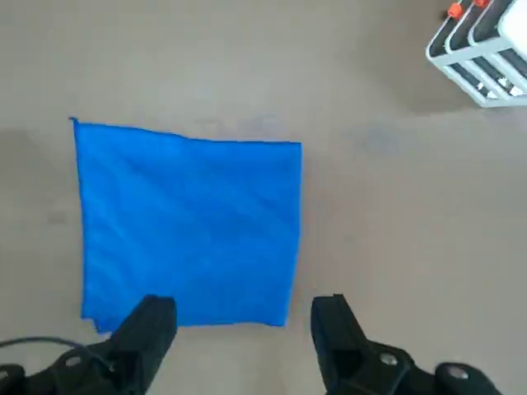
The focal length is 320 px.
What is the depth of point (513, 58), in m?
0.431
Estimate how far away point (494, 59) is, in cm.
45.1
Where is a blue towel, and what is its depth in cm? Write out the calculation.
Location: (191, 220)
Opposite edges: (83, 225), (299, 225)
Apparent span = 299 - 83 = 216 px
Real span ≈ 37.1 cm
Distance from the camera = focal length * real span / apparent span = 320 * 37.1 / 216 = 55.0 cm
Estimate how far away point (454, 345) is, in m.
0.704
